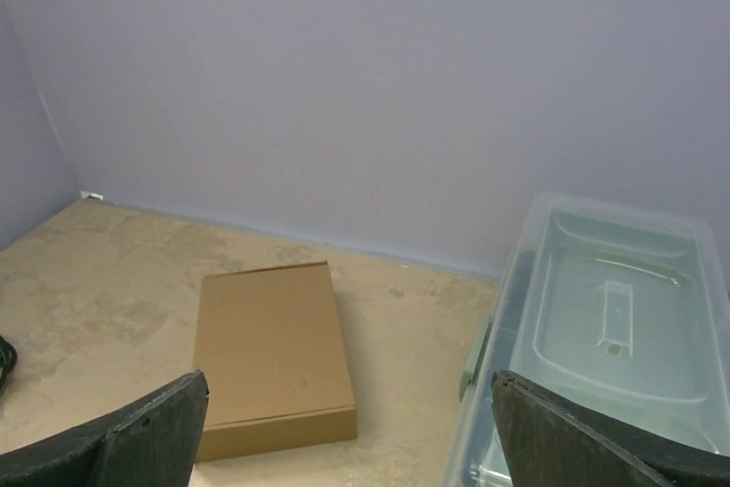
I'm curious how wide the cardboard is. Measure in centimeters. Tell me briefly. The cardboard: about 17.1 cm.
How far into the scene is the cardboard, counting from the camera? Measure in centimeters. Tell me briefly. Roughly 60.1 cm from the viewpoint.
